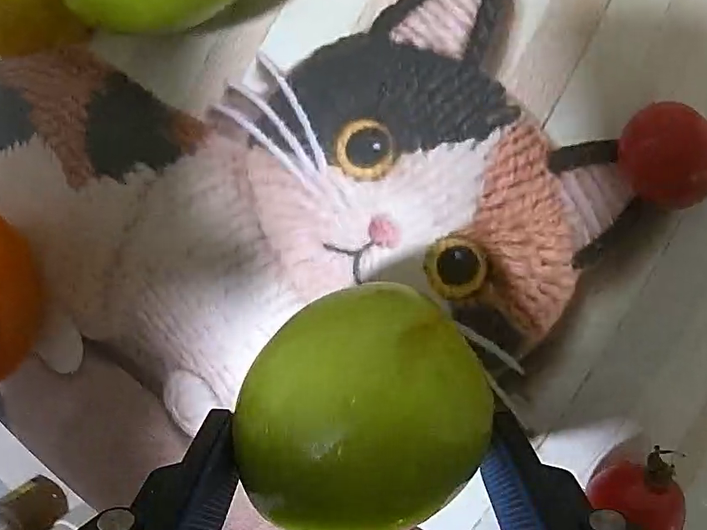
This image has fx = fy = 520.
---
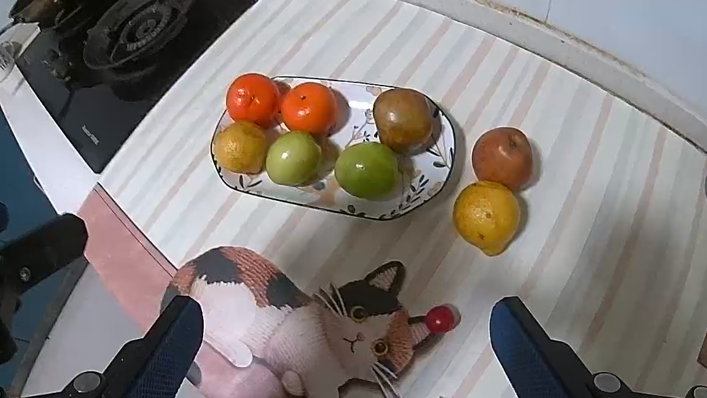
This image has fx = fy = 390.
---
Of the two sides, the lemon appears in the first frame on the left.
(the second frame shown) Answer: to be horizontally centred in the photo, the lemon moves left.
